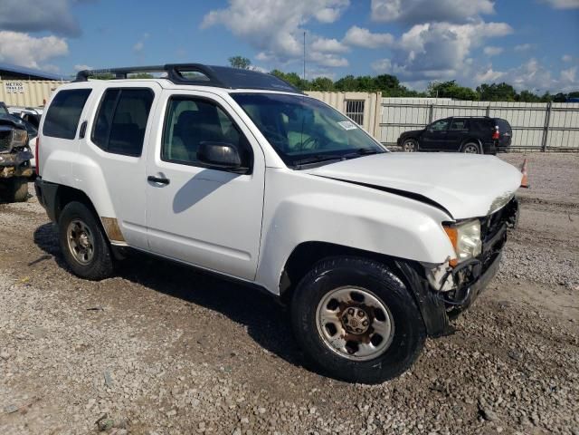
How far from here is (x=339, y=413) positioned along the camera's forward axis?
2.89 meters

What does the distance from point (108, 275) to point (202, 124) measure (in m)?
2.05

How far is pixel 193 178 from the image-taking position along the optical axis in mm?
3684

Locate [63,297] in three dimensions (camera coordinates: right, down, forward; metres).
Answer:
(-2.15, 0.76, 4.61)

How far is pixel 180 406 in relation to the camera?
9.70ft

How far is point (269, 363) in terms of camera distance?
343 cm

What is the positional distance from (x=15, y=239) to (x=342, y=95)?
56.3 feet

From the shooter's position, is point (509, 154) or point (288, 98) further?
point (509, 154)

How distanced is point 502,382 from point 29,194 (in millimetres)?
9770

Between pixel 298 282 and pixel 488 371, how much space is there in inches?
55.8

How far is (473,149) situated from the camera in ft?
62.9

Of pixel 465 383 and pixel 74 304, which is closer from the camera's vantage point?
pixel 465 383

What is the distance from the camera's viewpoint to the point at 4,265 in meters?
5.54

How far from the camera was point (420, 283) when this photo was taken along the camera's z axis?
2.83m

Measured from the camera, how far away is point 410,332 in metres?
2.89

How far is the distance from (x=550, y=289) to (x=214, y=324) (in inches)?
126

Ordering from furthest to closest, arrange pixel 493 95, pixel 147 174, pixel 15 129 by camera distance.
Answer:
pixel 493 95 → pixel 15 129 → pixel 147 174

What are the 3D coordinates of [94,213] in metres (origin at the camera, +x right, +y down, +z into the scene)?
(-1.89, -0.04, 4.69)

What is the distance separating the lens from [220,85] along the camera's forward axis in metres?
3.85

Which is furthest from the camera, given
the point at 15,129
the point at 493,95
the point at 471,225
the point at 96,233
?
the point at 493,95

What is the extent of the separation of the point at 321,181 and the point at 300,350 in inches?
52.5

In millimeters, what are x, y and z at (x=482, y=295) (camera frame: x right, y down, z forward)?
(1807, 732, 4523)

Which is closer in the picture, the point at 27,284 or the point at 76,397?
the point at 76,397
